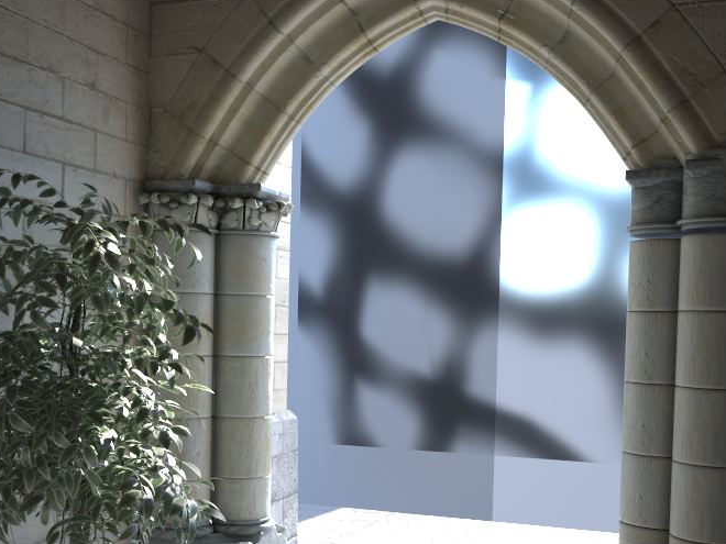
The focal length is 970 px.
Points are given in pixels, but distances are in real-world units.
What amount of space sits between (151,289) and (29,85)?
2.51 ft

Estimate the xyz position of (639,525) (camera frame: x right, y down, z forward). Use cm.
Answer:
(89, 82, 310)

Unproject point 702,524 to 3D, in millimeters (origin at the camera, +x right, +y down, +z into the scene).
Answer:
(1015, 756, 2880)

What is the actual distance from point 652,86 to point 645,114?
16cm

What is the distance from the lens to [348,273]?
17.5 feet

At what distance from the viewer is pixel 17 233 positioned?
2941 mm

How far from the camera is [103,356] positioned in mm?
2389

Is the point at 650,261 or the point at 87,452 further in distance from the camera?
the point at 650,261

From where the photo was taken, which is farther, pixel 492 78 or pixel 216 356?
pixel 492 78

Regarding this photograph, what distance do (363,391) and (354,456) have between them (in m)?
4.63

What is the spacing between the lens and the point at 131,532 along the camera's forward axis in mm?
2380

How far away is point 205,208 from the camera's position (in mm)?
3582

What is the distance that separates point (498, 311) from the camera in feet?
16.6

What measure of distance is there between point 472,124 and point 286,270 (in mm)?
1254

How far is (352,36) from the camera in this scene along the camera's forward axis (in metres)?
3.55

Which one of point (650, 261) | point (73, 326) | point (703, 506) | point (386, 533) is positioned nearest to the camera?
point (73, 326)

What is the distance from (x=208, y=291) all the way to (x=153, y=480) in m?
1.26

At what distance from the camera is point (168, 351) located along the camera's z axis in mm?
2474

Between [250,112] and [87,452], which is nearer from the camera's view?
[87,452]

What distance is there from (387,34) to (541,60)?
22.1 inches

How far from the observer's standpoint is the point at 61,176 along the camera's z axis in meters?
3.15

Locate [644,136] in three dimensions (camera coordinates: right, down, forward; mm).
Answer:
(898, -428, 3203)

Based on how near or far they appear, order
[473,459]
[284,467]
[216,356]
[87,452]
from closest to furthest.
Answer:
[87,452] < [216,356] < [284,467] < [473,459]
